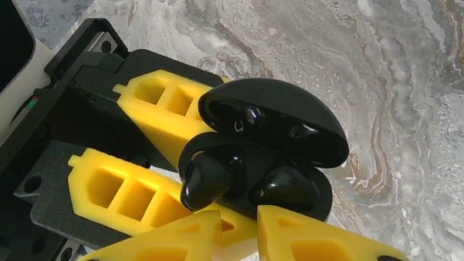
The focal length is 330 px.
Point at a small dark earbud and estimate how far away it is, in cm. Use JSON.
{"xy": [285, 187], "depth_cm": 9.1}
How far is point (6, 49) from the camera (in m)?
0.094
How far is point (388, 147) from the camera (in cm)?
32.4
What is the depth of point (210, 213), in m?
0.085
